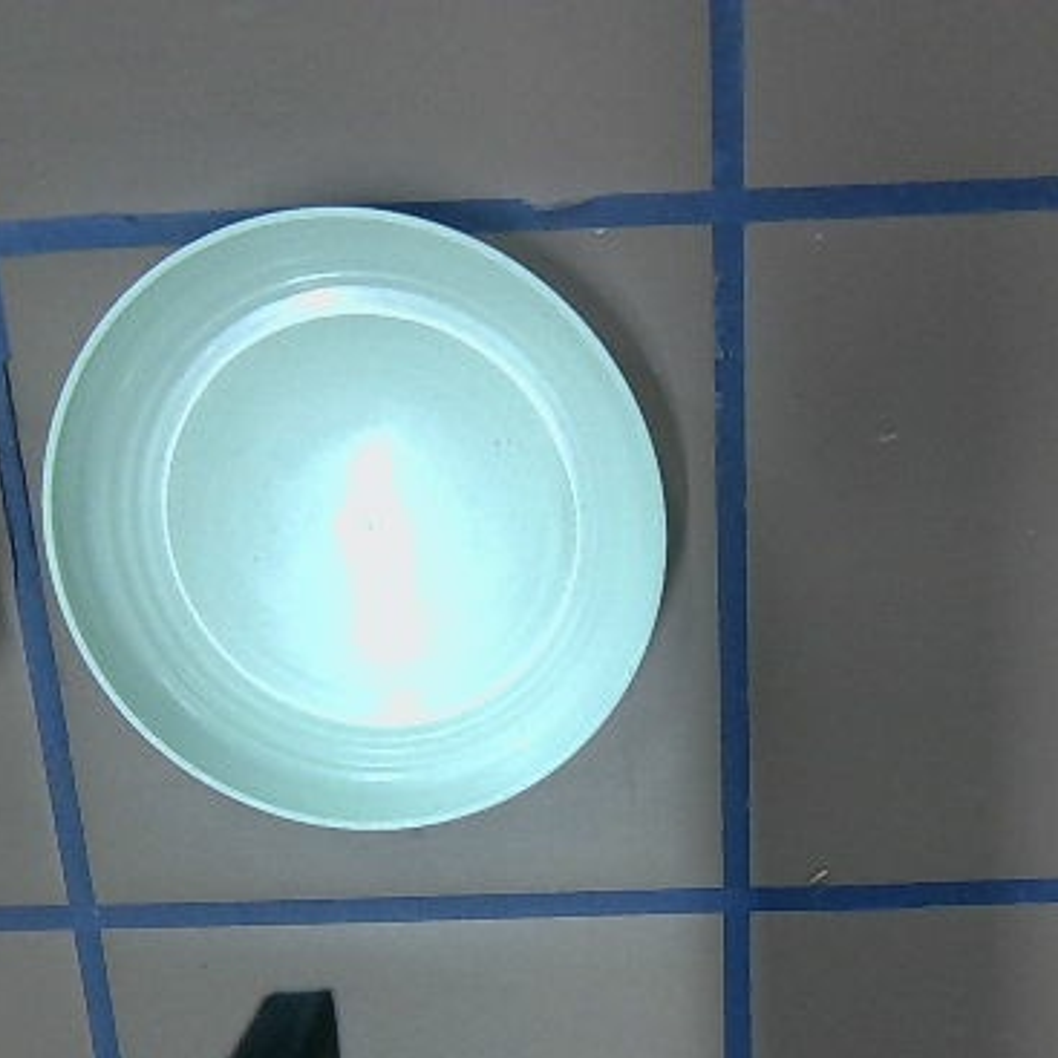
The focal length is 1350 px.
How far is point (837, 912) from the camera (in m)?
0.486
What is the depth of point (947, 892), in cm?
48.3
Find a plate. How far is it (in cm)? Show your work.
Position in the image: (356, 526)
Endpoints: (44, 518), (664, 518)
Apparent size = 664 - 44 = 620 px
True size ≈ 19.6 cm
Distance = focal length * true size / apparent size = 1350 * 19.6 / 620 = 42.7 cm
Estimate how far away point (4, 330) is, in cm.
43.4
